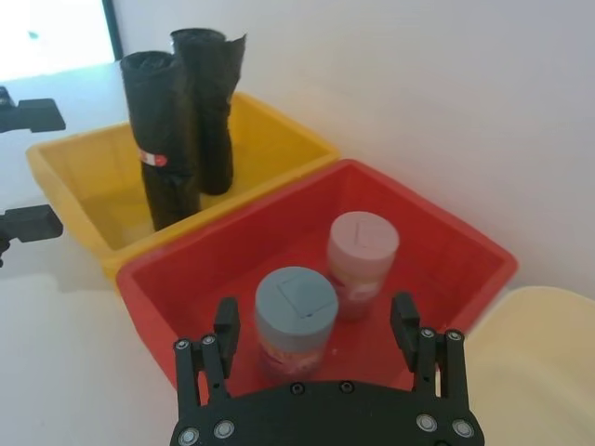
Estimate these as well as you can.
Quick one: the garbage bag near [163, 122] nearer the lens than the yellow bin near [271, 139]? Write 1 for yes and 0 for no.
1
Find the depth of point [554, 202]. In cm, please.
Around 29.7 cm
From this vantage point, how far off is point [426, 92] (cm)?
Around 33.2 cm
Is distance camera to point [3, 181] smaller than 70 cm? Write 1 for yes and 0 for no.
1
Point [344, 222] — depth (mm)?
Around 268 mm
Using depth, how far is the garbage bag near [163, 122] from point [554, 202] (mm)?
Around 318 mm
